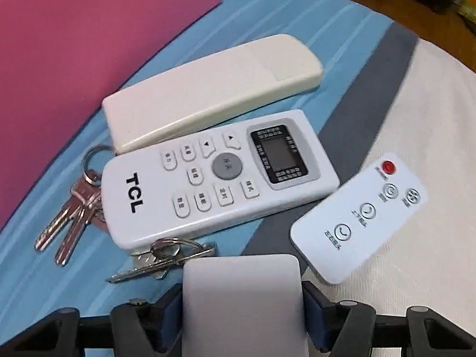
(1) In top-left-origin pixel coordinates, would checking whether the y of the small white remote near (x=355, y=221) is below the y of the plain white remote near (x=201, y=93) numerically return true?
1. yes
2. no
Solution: 2
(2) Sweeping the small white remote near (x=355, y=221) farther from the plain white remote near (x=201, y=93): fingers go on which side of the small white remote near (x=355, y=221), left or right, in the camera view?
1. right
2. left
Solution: 2
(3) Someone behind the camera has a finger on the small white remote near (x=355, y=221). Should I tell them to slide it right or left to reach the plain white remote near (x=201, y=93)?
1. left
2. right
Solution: 1
